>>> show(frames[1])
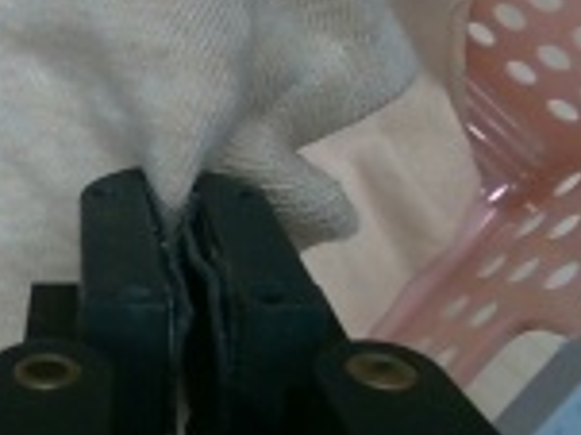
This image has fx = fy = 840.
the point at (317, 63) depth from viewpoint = 5.2 inches
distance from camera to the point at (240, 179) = 4.8 inches
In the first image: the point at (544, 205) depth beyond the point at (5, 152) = 4.9 inches
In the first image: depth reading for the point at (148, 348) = 3.1 inches
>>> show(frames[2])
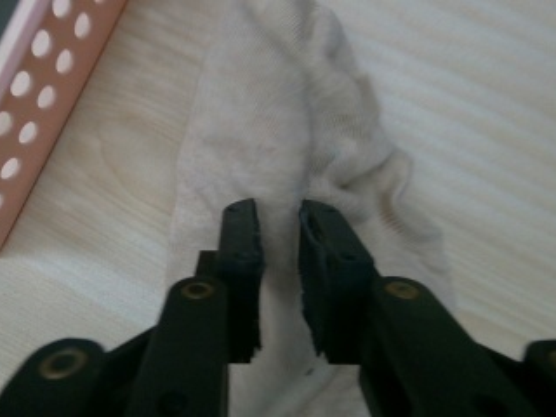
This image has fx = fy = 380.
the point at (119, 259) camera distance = 6.3 inches
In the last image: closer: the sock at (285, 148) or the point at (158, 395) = The point at (158, 395)
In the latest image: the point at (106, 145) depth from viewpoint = 6.3 inches
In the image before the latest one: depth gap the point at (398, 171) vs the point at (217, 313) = 6.4 inches
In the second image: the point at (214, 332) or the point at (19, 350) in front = The point at (214, 332)
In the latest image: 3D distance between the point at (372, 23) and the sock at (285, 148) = 3.3 inches
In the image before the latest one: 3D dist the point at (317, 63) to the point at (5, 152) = 2.0 inches
